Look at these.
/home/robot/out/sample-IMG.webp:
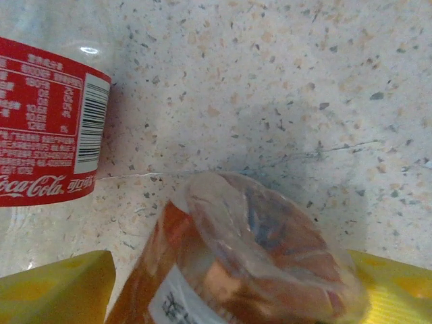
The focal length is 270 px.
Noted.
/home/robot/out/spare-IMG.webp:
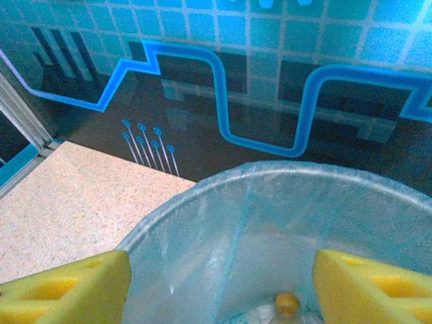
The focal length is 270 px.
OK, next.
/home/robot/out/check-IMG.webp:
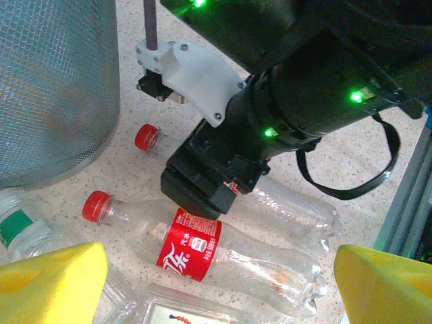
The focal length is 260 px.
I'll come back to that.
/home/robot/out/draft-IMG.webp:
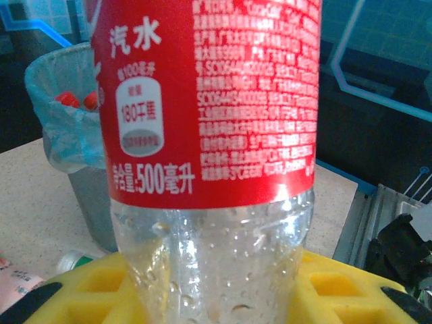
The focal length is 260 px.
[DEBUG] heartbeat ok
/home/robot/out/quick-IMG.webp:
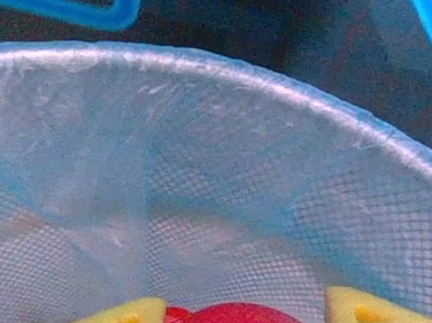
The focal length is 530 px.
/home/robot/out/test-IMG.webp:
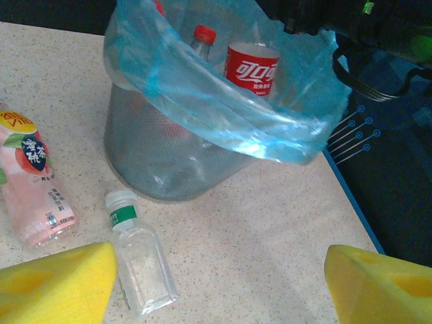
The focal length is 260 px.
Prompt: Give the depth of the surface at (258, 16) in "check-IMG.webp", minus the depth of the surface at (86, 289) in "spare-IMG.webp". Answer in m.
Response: 0.05 m

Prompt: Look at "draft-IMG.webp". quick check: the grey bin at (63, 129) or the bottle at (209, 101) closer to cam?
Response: the bottle

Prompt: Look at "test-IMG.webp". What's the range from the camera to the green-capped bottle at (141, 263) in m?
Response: 0.32 m

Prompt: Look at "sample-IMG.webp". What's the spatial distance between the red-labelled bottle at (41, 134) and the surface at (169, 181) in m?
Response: 0.05 m

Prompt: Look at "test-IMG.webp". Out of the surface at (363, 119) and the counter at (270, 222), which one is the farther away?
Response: the surface at (363, 119)

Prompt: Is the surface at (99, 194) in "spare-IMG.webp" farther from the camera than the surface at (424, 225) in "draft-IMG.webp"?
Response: yes

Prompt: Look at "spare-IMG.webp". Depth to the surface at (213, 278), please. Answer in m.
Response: 0.25 m

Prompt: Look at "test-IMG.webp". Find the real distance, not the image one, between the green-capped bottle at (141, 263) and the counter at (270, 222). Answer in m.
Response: 0.28 m

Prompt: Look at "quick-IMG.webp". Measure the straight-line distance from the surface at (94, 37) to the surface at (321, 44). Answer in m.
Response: 0.16 m

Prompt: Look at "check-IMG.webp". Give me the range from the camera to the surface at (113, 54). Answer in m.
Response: 0.23 m

